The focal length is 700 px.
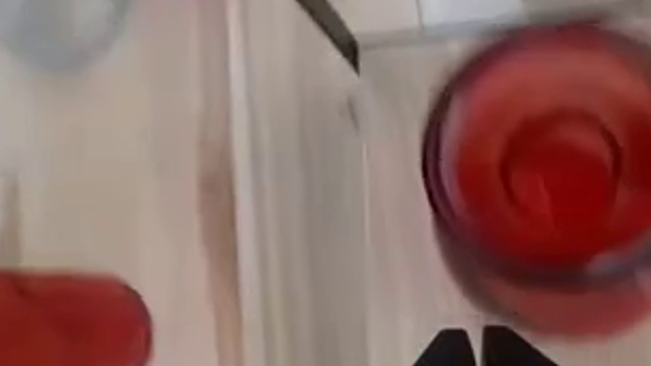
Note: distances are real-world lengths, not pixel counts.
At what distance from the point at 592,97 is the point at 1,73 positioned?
0.956ft

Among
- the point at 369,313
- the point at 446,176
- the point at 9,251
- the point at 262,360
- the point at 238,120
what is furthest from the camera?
the point at 9,251

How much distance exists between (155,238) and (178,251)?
0.012 metres

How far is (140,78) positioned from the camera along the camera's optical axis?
1.016ft

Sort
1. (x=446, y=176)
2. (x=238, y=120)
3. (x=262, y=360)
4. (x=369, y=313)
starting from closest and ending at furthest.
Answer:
(x=446, y=176), (x=369, y=313), (x=262, y=360), (x=238, y=120)

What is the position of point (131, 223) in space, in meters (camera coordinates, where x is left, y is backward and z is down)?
(0.079, -0.299, 0.018)

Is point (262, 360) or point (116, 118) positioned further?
point (116, 118)

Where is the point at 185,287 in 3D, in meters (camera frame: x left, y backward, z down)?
(0.056, -0.286, 0.043)

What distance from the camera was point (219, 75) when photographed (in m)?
0.297

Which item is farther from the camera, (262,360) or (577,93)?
(262,360)

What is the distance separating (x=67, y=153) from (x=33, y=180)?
20 millimetres

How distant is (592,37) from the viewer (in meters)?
0.112

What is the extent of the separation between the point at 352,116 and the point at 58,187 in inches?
5.25

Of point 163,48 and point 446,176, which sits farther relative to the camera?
point 163,48

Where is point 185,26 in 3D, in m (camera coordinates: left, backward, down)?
(0.058, -0.307, -0.065)

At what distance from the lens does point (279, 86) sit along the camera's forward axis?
11.33 inches

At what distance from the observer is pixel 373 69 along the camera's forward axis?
0.228 meters

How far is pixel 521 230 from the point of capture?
4.36 inches

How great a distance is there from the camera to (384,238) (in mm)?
217

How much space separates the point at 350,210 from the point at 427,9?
84mm

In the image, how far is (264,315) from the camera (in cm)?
27.3

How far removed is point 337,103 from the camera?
278 mm

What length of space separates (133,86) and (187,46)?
0.029 meters
